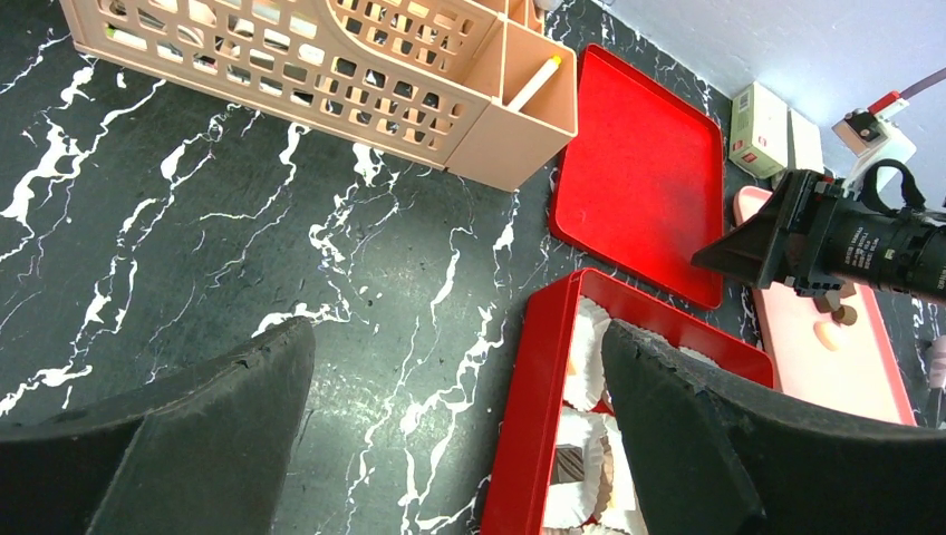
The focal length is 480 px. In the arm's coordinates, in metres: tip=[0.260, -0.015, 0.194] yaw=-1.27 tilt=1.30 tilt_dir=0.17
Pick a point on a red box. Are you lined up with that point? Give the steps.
Red box: pixel (513, 512)
Where the gripper would land if it went straight down: (337, 400)
Gap right in the image ≈ 0.104 m
Gap up in the image ≈ -0.065 m
Image right, in the arm's axes = (cos(yaw), sin(yaw)) = (cos(-1.27), sin(-1.27)) = (0.296, -0.955)
Image up, in the arm's axes = (-sin(yaw), cos(yaw)) = (0.955, 0.296)
Move = gap right × image right + gap up × image up = 0.104 × (0.296, -0.955) + (-0.065) × (0.955, 0.296) = (-0.031, -0.119) m
New position = tip + move = (0.260, -0.015) + (-0.031, -0.119) = (0.229, -0.134) m
Length of the move = √((-0.031)² + (-0.119)²) = 0.123 m
Lined up (within 0.02 m)? 0.123 ≥ 0.02, so no
